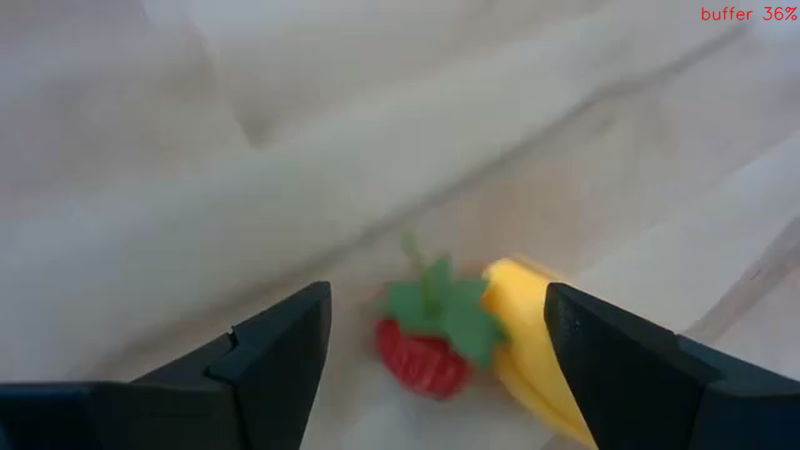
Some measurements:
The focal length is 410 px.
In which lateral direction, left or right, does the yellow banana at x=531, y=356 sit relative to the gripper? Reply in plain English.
Relative to my fingers, the yellow banana at x=531, y=356 is on my right.
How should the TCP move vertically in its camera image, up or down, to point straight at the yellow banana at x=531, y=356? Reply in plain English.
To point right at the yellow banana at x=531, y=356, the image-frame shift for the gripper is down.
